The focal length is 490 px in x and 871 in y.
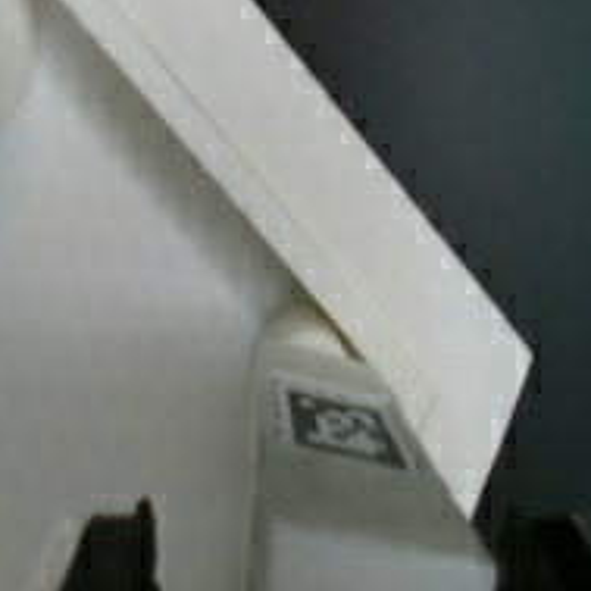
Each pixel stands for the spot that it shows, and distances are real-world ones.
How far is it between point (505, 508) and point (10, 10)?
0.571 feet

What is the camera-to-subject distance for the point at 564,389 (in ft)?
0.559

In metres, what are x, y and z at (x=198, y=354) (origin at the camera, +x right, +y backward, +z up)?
(-0.031, -0.159, -0.011)

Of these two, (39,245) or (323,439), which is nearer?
(323,439)

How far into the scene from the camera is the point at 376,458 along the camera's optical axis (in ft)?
0.290

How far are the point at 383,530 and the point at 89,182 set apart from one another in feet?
0.386

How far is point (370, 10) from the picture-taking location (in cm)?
15.6

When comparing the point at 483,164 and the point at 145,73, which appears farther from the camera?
the point at 483,164

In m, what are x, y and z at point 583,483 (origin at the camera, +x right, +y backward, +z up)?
(0.101, -0.174, -0.037)

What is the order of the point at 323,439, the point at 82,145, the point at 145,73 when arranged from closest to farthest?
1. the point at 323,439
2. the point at 145,73
3. the point at 82,145

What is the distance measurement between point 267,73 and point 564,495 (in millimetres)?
132

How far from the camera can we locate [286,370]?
110 millimetres

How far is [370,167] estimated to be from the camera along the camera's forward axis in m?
0.131

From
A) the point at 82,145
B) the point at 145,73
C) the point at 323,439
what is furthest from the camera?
the point at 82,145

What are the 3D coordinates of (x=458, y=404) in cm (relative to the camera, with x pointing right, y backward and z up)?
(4.5, -13.8, -1.7)

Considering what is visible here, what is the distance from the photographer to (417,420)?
137 mm

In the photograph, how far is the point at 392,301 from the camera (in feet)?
0.439

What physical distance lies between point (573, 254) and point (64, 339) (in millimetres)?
167

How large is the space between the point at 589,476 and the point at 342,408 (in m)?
0.120

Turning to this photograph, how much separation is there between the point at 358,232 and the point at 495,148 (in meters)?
0.060

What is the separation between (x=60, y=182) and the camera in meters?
0.151

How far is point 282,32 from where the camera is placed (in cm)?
15.4

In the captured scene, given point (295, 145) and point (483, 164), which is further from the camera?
point (483, 164)
